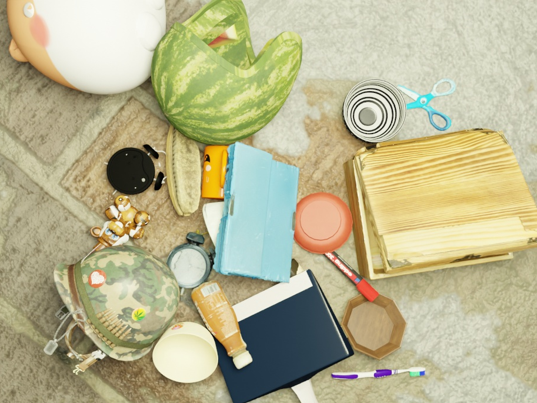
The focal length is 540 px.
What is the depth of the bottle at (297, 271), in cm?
104.2
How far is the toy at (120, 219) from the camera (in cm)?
101.8
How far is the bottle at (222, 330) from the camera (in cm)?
100.0
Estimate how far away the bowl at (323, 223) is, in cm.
103.7
